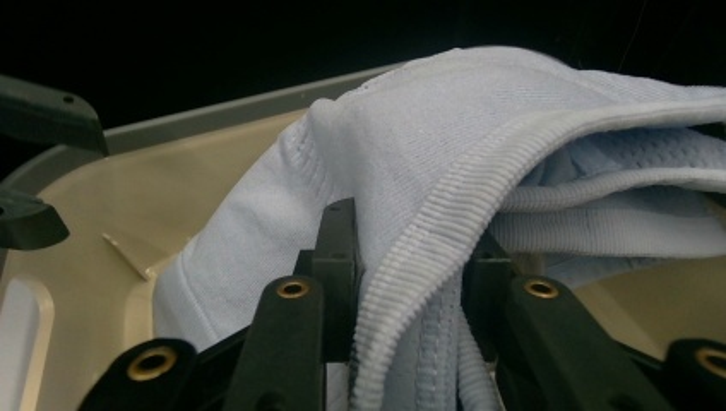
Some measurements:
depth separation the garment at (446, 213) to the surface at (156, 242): 139 millimeters
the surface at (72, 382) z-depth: 147 millimeters
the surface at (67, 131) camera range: 135 millimeters
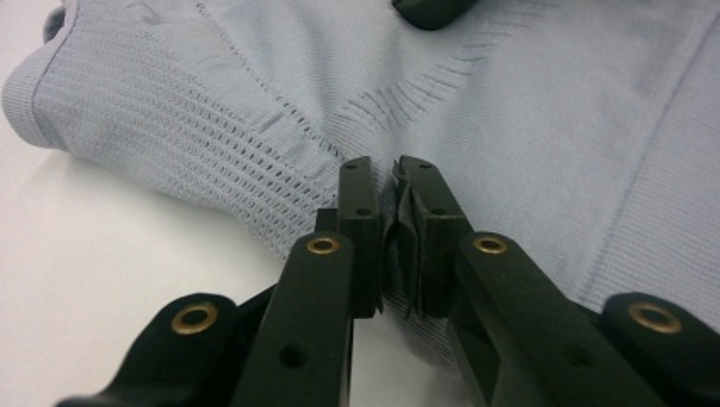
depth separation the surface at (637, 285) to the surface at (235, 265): 44 millimeters
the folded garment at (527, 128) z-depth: 110 millimeters
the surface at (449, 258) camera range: 79 millimeters
